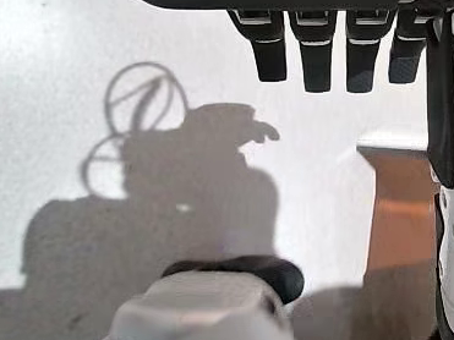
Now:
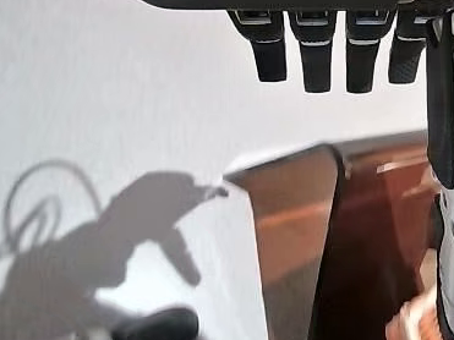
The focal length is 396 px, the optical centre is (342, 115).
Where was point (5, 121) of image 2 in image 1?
[189, 36]
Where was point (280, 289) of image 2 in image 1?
[384, 277]
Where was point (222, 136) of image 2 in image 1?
[365, 105]
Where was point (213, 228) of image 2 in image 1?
[336, 193]
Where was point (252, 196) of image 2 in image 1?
[378, 175]
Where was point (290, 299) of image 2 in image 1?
[389, 290]
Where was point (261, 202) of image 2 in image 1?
[385, 184]
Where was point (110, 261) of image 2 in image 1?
[242, 193]
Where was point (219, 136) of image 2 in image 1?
[363, 104]
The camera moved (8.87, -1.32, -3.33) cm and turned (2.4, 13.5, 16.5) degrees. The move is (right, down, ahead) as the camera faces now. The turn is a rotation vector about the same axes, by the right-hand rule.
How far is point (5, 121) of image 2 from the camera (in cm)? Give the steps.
Same point in image 1: (189, 36)
Lens distortion: small
With the camera's turn undone = (189, 36) rotated by (-2.4, -13.5, -16.5) degrees = (54, 111)
Shift in x = 54 - 5 = 49 px
Pixels from centre = 54 - 342 = -288 px
Depth = (focal length * move right - pixels from centre * move ahead) / shift = (396 * 8.87 - (-288) * (-3.33)) / 49 = (3512.52 - 959.04) / 49 = 2553.48 / 49 = 52.1 cm
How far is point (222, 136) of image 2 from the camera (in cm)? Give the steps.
Same point in image 1: (365, 105)
Lens distortion: small
With the camera's turn undone = (365, 105) rotated by (-2.4, -13.5, -16.5) degrees = (271, 129)
Shift in x = 271 - 222 = 49 px
Pixels from centre = 271 - 342 = -71 px
Depth = (focal length * move right - pixels from centre * move ahead) / shift = (396 * 8.87 - (-71) * (-3.33)) / 49 = (3512.52 - 236.43) / 49 = 3276.09 / 49 = 66.9 cm
